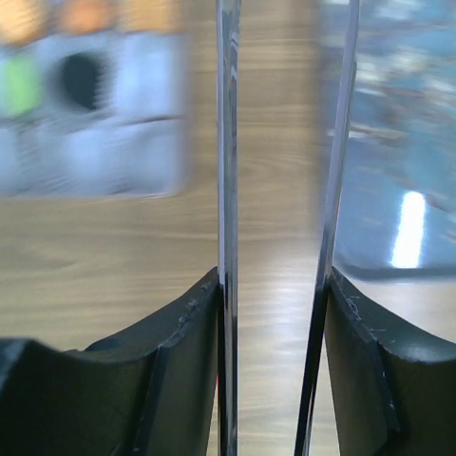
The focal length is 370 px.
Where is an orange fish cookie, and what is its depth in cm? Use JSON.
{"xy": [83, 16], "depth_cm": 28.9}
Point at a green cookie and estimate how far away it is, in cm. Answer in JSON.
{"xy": [20, 92], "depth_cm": 28.9}
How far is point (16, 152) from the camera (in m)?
0.293
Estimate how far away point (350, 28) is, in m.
0.316
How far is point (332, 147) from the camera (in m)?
0.329
